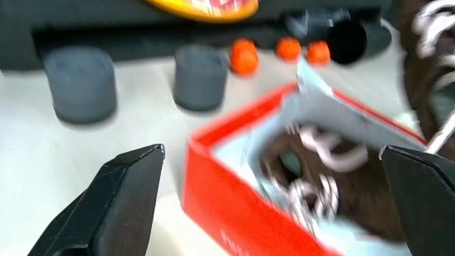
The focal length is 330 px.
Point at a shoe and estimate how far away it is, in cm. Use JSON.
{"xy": [328, 177], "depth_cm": 27.7}
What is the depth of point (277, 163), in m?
0.31
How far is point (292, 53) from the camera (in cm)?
55.3
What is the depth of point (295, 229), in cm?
20.1
